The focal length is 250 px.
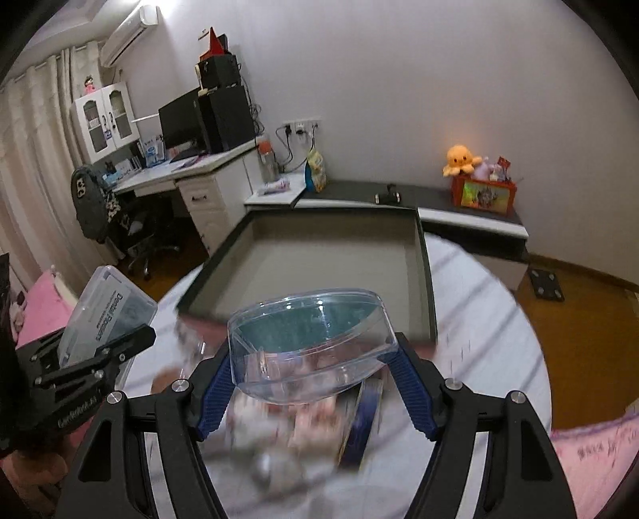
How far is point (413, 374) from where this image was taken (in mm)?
82

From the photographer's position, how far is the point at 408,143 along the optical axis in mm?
1105

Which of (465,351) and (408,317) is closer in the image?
(465,351)

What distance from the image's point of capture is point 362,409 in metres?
0.183

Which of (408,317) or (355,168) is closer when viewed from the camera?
(408,317)

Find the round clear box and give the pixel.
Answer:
(309, 339)

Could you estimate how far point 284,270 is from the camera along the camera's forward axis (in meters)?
0.357

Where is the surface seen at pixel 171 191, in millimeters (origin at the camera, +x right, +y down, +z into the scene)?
(-1291, -744, 1871)

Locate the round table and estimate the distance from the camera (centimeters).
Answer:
(479,319), 24.0 centimeters

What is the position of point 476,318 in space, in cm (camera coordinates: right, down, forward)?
(19.0, 5.2, 24.2)

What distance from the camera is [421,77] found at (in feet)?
2.730

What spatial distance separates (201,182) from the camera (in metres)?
1.084

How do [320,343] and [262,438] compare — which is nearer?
[320,343]

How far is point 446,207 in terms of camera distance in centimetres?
102.7

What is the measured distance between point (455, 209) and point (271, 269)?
1015 mm

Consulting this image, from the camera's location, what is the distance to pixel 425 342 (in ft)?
0.604

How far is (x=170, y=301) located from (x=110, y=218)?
5.173 feet

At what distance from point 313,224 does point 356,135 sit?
1.057 metres

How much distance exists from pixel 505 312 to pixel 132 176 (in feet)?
8.171
